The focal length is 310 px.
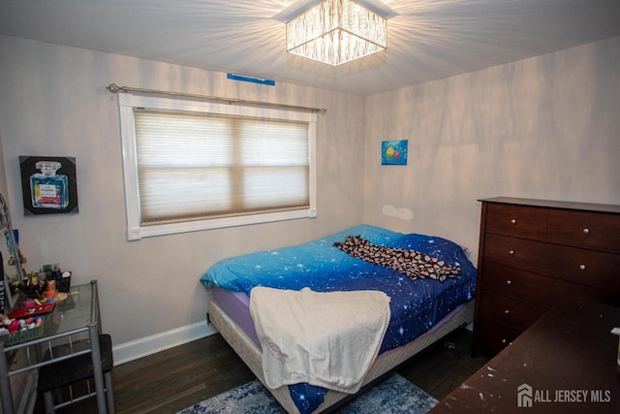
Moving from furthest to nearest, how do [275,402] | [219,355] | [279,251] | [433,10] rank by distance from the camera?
[279,251]
[219,355]
[275,402]
[433,10]

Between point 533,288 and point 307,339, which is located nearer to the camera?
point 307,339

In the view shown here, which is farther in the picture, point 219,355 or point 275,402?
point 219,355

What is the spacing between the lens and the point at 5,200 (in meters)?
1.96

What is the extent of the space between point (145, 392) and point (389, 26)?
2.93 meters

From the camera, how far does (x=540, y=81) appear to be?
2400mm

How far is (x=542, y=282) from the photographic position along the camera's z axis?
212 centimetres

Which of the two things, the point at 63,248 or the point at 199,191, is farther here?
the point at 199,191

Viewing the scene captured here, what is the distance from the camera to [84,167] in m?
2.27

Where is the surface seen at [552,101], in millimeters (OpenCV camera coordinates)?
(1860, -809, 2355)

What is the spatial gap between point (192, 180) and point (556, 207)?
2.77m

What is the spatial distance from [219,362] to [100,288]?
43.4 inches

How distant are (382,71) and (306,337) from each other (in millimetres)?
2312

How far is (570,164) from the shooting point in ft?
7.58

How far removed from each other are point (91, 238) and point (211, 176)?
1040 mm

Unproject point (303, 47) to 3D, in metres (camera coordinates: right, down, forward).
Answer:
(-0.04, -0.96, 1.84)

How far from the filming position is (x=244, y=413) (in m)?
1.98

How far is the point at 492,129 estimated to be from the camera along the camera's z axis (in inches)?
107

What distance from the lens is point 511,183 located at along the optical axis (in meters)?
2.63

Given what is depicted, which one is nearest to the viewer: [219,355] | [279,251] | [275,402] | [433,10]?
[433,10]

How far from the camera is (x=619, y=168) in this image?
210 centimetres

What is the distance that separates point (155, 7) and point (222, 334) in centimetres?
233

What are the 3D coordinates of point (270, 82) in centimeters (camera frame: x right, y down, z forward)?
(-39, -122, 303)
